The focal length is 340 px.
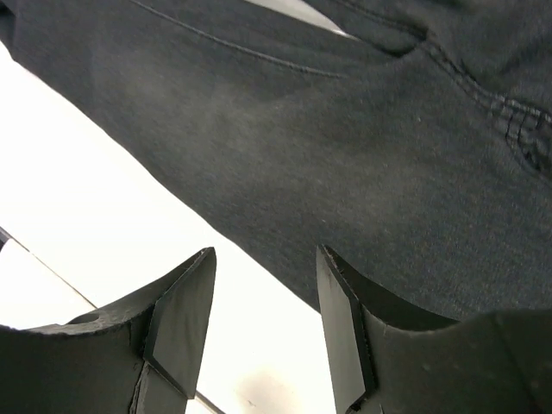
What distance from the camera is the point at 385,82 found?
23.6cm

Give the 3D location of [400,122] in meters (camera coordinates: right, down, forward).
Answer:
(0.083, -0.058, 0.229)

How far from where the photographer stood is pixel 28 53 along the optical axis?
399 mm

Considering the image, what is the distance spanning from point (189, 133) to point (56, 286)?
20.5 centimetres

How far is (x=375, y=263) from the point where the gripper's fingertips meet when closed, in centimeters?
10.4

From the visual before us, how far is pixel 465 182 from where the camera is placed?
0.210m

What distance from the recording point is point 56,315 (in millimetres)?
328

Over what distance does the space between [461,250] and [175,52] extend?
288 mm

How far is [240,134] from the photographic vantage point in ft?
0.906

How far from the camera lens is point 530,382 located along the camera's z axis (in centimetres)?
3.0

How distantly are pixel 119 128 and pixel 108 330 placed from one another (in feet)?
1.019

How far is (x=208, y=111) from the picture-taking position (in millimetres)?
291

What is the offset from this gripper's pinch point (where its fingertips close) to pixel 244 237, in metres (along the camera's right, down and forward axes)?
(-0.020, 0.002, 0.114)

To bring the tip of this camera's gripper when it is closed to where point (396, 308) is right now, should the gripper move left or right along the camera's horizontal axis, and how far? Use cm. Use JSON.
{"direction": "right", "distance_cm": 3.3}

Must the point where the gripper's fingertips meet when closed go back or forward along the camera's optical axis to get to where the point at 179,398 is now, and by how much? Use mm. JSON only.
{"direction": "back", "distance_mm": 56}

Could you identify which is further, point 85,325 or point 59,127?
point 59,127

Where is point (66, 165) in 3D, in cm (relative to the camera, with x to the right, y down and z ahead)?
(-22.1, -4.6, 35.3)

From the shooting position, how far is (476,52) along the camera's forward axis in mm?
216

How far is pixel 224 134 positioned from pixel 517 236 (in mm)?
216

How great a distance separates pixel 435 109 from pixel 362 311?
18.9cm

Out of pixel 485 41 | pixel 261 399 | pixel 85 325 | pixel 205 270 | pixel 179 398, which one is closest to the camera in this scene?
pixel 85 325

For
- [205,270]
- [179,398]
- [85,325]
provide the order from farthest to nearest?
[205,270] > [179,398] > [85,325]

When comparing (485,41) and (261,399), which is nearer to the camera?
(485,41)

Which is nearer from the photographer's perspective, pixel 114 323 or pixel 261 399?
pixel 114 323

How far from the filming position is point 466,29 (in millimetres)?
220

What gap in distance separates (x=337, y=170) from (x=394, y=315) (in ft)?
0.576

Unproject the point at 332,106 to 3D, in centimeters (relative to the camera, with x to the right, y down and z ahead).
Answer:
(4.0, -7.5, 24.8)
